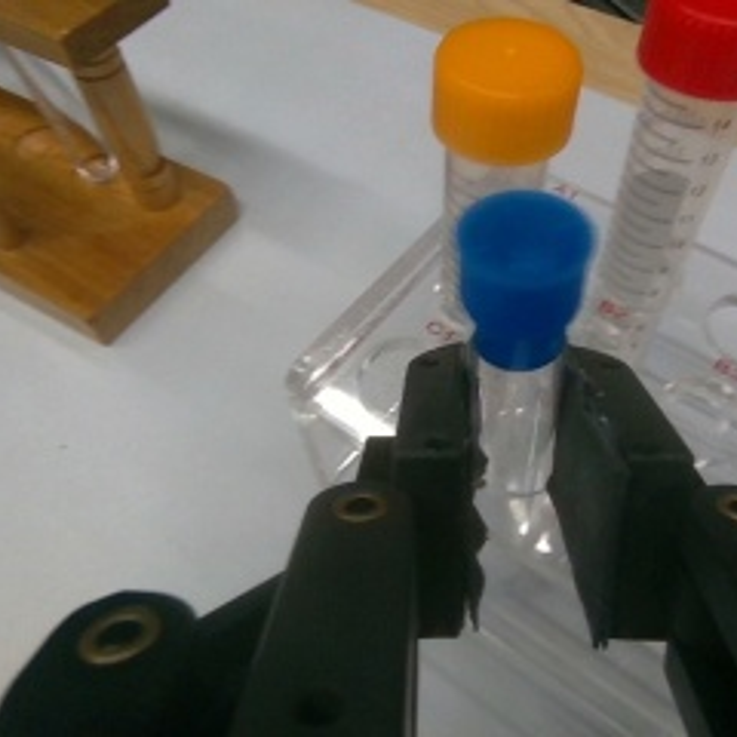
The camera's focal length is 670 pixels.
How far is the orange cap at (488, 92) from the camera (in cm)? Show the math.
Real size ≈ 1.9 cm
Opposite edges: (434, 92), (575, 92)
Apparent size = 575 - 434 = 141 px
Distance from the camera = focal length · real size / apparent size = 670 · 1.9 / 141 = 9.0 cm
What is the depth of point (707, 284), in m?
0.136
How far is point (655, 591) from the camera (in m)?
0.078
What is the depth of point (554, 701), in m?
0.156
